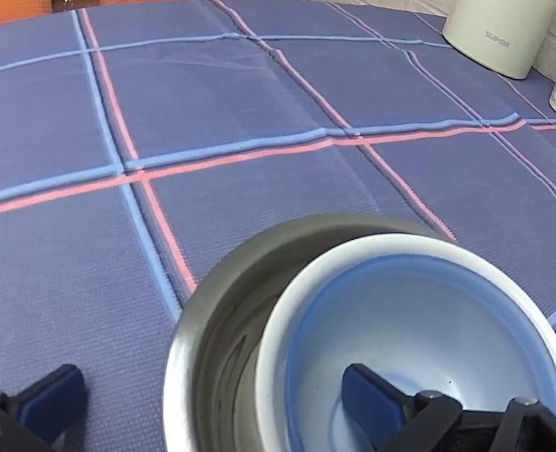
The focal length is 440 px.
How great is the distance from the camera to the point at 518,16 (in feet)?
1.431

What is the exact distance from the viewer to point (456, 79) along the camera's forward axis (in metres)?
0.425

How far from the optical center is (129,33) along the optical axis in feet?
1.143

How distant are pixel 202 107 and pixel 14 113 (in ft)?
0.416

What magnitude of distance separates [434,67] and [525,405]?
0.419 m

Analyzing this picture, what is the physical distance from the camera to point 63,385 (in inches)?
4.40

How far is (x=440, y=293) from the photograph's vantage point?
0.147m

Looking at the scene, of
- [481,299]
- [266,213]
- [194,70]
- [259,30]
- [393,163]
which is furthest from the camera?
[259,30]

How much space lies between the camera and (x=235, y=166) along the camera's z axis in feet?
0.793

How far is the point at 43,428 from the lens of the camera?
94 mm

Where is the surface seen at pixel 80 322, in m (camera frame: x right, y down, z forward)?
(-0.078, 0.038, 0.157)

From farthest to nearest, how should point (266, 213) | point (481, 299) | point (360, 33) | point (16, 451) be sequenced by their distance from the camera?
point (360, 33) > point (266, 213) > point (481, 299) > point (16, 451)

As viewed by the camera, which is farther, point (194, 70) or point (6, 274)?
point (194, 70)

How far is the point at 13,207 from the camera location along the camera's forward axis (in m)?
0.190

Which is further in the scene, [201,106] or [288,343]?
[201,106]

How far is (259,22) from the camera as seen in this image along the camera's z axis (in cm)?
41.5

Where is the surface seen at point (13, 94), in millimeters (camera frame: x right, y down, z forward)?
(-183, -97, 259)

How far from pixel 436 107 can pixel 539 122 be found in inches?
6.24

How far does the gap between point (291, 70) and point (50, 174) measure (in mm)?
214

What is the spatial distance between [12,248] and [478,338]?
7.85 inches

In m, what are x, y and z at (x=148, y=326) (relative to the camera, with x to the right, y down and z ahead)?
(-0.051, 0.039, 0.164)

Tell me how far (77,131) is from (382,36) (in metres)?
0.363

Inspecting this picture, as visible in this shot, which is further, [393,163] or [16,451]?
[393,163]
